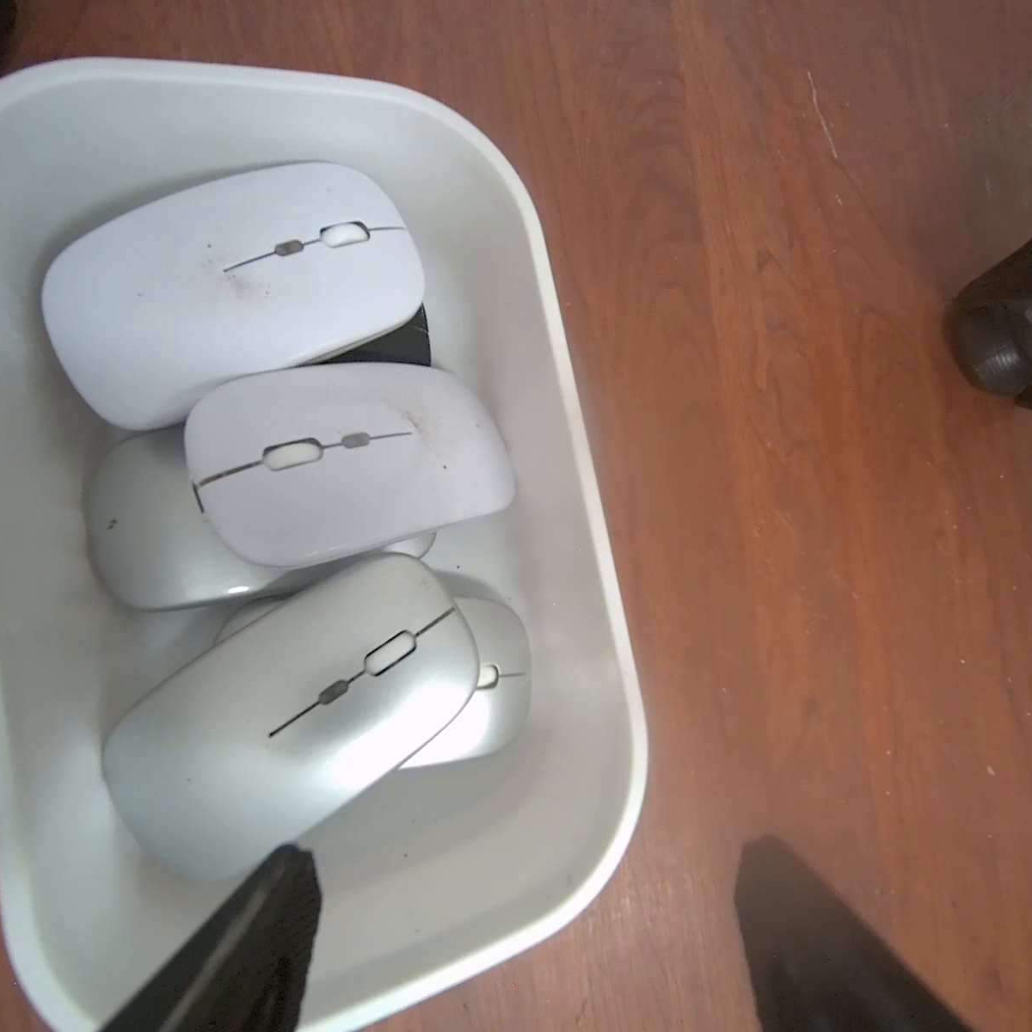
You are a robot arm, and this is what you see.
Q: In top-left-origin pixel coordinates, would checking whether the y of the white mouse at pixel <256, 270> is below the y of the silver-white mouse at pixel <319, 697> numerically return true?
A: Yes.
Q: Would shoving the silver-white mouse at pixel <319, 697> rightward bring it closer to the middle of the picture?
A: Yes.
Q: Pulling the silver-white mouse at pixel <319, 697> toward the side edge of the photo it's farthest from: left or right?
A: Right.
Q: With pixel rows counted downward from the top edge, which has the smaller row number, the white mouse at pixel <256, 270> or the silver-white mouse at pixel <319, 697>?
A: The white mouse.
